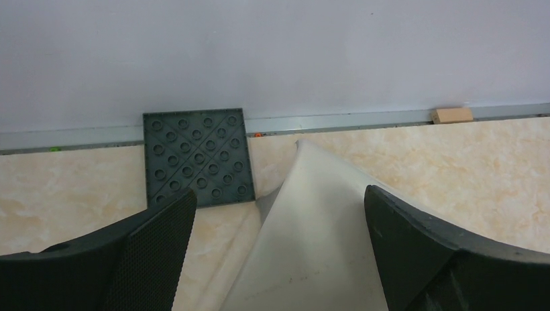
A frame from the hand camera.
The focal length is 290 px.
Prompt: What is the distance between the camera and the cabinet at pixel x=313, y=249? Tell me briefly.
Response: It's 12.8 cm away.

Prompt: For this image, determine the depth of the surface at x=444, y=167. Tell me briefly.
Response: Its depth is about 46.1 cm.

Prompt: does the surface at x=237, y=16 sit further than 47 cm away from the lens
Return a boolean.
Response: False

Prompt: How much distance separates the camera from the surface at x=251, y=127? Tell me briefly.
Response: Looks like 42.5 cm.

